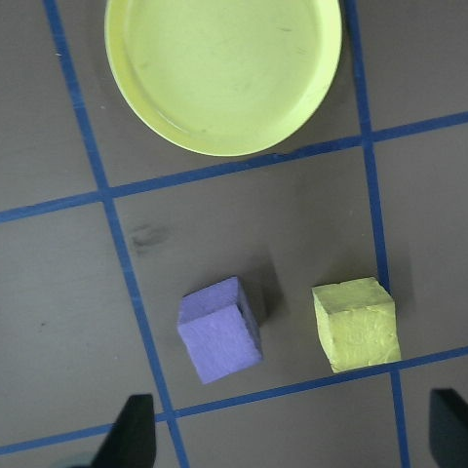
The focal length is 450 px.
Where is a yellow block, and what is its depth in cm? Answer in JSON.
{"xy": [357, 325], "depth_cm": 39.1}
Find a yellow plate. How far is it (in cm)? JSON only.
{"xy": [223, 68], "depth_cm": 38.7}
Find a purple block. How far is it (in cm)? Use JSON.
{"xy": [221, 330], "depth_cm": 39.5}
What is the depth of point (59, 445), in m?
0.48
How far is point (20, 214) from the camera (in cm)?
41.3
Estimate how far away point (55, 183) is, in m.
0.41
